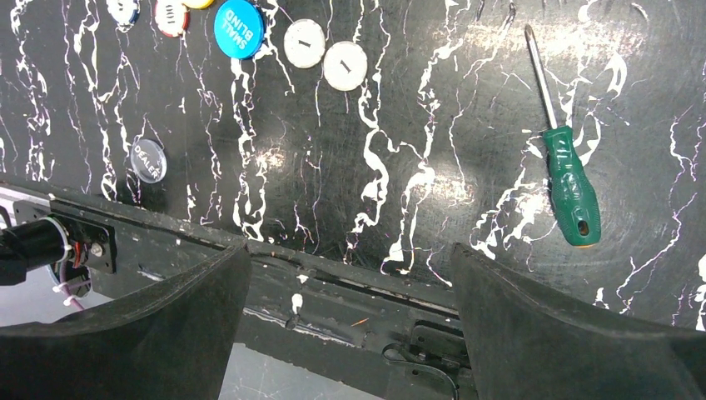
**Question:** depth check: point (589, 330) vs point (688, 67), which is farther
A) point (589, 330) B) point (688, 67)
**Answer:** B

**Question:** Given point (668, 247) and point (4, 230), return the one farther from the camera.
A) point (668, 247) B) point (4, 230)
**Answer:** B

**Question:** Report the depth value at point (228, 179).
A) 19.1 cm B) 76.7 cm C) 38.3 cm
**Answer:** C

**Question:** I'm checking: point (136, 217) further than 30 cm from the camera?
A) Yes B) No
**Answer:** A

**Question:** Work out how far point (446, 147) is from the camera's viewpoint.
A) 61.8 cm B) 129.6 cm C) 29.4 cm
**Answer:** C

**Question:** Point (688, 67) to point (136, 217), how far?
A) 55.0 cm B) 12.2 cm C) 25.9 cm
**Answer:** A

**Question:** From point (446, 147), how far is point (4, 230)?
A) 214.8 cm B) 428.8 cm C) 107.6 cm D) 53.9 cm
**Answer:** D

